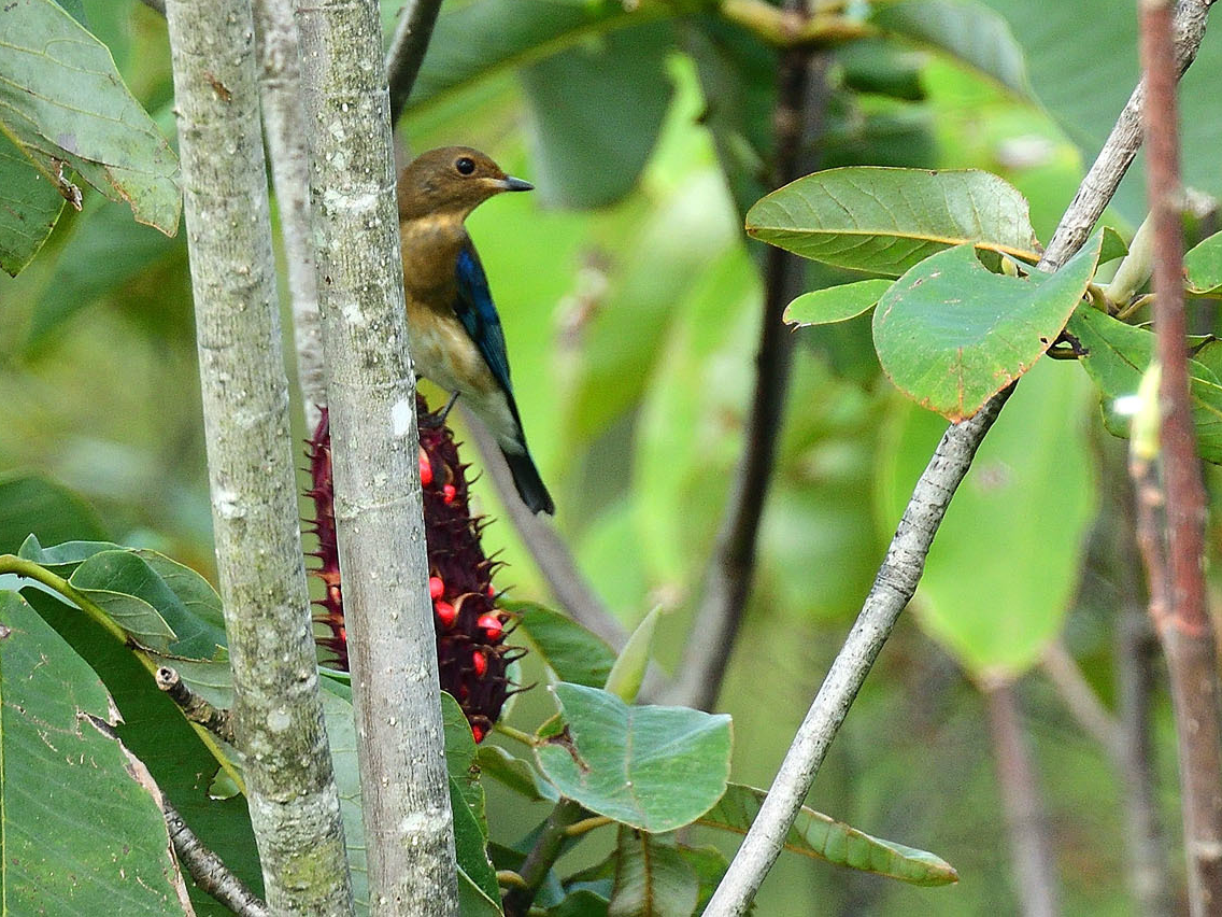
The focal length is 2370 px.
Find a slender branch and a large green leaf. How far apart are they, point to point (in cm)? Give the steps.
Slender branch: at (1135, 700), depth: about 113.5 cm
Large green leaf: at (1004, 523), depth: about 108.2 cm
Gap in the image plane: about 11.6 cm
Depth gap = 113.5 - 108.2 = 5.3 cm
Total distance = sqrt(gap in the image plane^2 + depth gap^2) = sqrt(11.6^2 + 5.3^2) = 12.8 cm
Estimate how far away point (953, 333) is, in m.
0.63
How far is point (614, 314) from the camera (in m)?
1.19
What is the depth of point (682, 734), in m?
0.71
